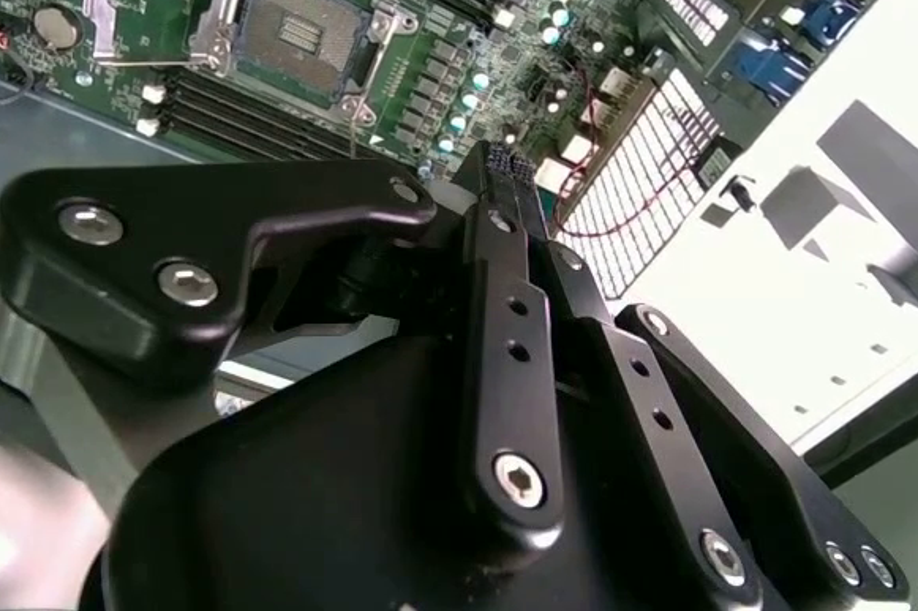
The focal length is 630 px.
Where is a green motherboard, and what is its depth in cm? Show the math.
Pixel: (410, 41)
Edge pixels: (11, 47), (629, 47)
Apparent span = 629 − 11 = 618 px
True span ≈ 31.9 cm
Depth = focal length × true span ÷ apparent span = 630 × 31.9 ÷ 618 = 32.5 cm
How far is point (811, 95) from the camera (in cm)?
17.9
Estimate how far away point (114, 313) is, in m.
0.069
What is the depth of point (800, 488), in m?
0.097
